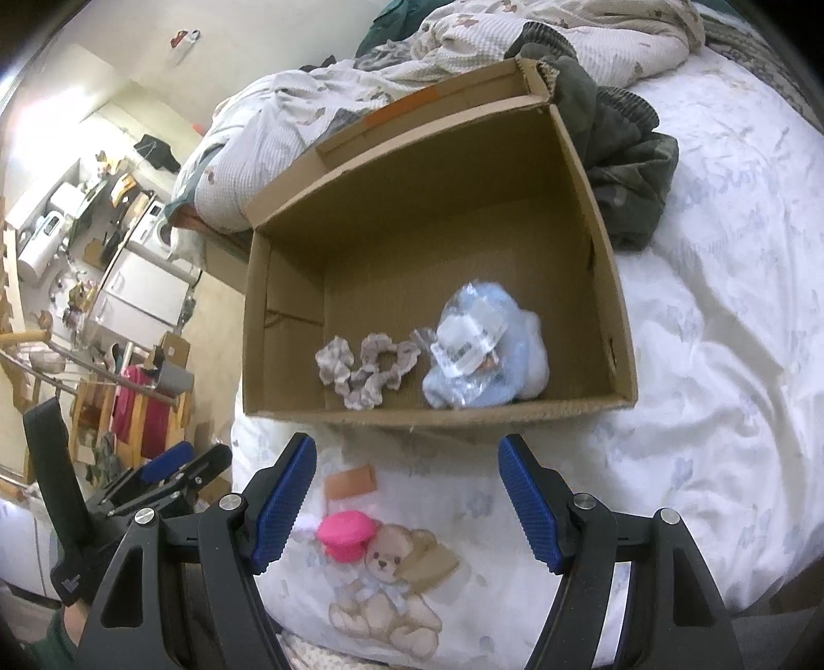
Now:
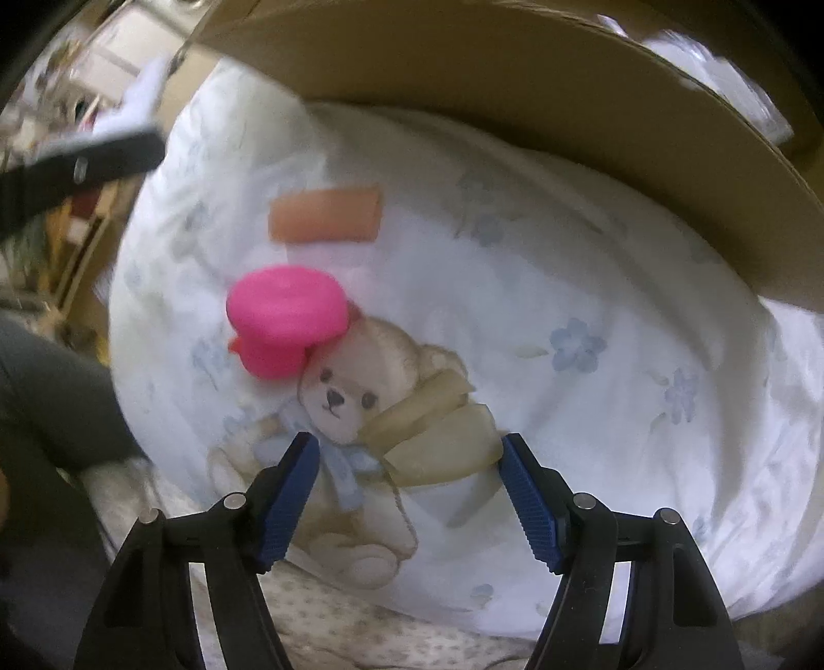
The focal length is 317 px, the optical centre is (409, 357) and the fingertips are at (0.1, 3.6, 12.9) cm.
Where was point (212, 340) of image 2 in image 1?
[317, 552]
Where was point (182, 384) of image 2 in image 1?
[304, 577]
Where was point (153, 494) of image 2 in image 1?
[297, 652]
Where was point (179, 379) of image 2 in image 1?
[302, 574]
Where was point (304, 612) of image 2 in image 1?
out of view
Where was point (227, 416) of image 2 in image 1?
[334, 586]
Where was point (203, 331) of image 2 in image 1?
[310, 548]
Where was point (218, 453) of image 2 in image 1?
[333, 606]
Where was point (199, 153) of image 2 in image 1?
[266, 444]
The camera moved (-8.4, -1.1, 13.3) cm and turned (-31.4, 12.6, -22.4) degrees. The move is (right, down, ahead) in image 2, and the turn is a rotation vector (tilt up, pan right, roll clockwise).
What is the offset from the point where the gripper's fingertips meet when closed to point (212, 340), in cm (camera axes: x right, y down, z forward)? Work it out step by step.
In image 1: (317, 552)
Lens distortion: too large to triangulate
Depth ≈ 13.9 cm
Right of the camera ≈ -10.0 cm
Down from the camera ≈ -0.8 cm
From the fingertips = (right, down, depth) − fingertips = (-10.0, -0.8, 13.9) − (0.1, 3.6, 12.9) = (-10.1, -4.4, 1.0) cm
Is that point where the fingertips would close? no
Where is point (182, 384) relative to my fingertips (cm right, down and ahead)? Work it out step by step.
In image 1: (304, 577)
Lens distortion: too large to triangulate
Depth ≈ 14.5 cm
Right of the camera ≈ -12.8 cm
Down from the camera ≈ 1.5 cm
From the fingertips = (right, down, depth) − fingertips = (-12.8, 1.5, 14.5) − (0.1, 3.6, 12.9) = (-12.9, -2.1, 1.6) cm
Is that point where the fingertips would close? no
